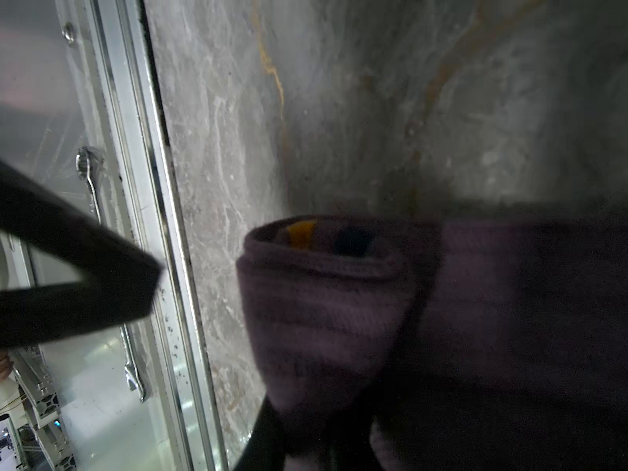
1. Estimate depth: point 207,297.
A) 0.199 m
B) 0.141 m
B)
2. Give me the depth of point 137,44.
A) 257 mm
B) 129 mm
B)
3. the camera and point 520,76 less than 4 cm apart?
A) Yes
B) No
B)
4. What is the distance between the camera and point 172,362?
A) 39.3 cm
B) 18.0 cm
B)
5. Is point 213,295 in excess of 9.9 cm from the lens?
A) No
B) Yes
B)
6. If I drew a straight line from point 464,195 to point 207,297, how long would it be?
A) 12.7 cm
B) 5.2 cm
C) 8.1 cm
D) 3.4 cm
A)
